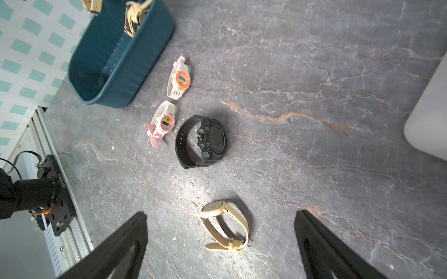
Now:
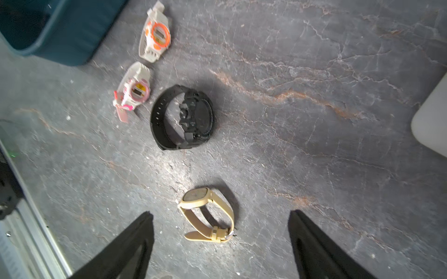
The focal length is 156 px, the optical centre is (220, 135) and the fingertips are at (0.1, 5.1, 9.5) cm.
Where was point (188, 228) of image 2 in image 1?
[207, 240]
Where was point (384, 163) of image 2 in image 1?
[385, 170]
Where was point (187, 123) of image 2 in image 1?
[204, 144]
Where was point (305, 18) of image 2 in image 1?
[295, 54]
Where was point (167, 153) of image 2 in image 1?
[189, 171]
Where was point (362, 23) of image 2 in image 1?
[344, 52]
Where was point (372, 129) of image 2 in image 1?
[368, 139]
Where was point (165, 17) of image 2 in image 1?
[186, 66]
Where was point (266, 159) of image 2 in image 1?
[273, 172]
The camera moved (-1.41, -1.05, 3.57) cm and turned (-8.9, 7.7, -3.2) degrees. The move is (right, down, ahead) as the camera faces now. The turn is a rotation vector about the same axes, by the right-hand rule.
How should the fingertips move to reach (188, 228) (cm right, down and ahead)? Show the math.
Same point in image 1: (207, 240)
Lens distortion: small
With the camera's turn undone = (207, 240) rotated by (8.9, -7.7, 3.2) degrees = (183, 208)
Disparity in y = 208 - 228 = -20 px
Pixels from centre = 208 - 135 = 73 px
Depth = (focal length × move down - pixels from centre × move ahead) / disparity = (156 × (-1.05) - 73 × 3.57) / (-20) = (-163.8 - 260.61) / (-20) = -424.41 / (-20) = 21.2 cm
Right of the camera ≈ -4.4 cm
Down from the camera ≈ 11.8 cm
From the fingertips = (right, down, depth) - fingertips = (-4.4, 11.8, 21.2) - (0.1, 5.1, 9.5) = (-4.5, 6.7, 11.7) cm
Would the fingertips close on that exact spot? no
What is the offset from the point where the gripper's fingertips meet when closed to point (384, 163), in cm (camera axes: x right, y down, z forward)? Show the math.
Same point in image 1: (385, 170)
Lens distortion: small
With the camera's turn undone = (385, 170) rotated by (8.9, -7.7, 3.2) degrees = (342, 150)
Disparity in x = 342 - 384 = -42 px
Pixels from centre = 342 - 220 = 122 px
Depth = (focal length × move right - pixels from centre × move ahead) / disparity = (156 × (-1.41) - 122 × 3.57) / (-42) = (-219.96 - 435.54) / (-42) = -655.5 / (-42) = 15.6 cm
Right of the camera ≈ 16.4 cm
Down from the camera ≈ 2.6 cm
From the fingertips = (right, down, depth) - fingertips = (16.4, 2.6, 15.6) - (0.1, 5.1, 9.5) = (16.3, -2.5, 6.1) cm
Would the fingertips close on that exact spot? no
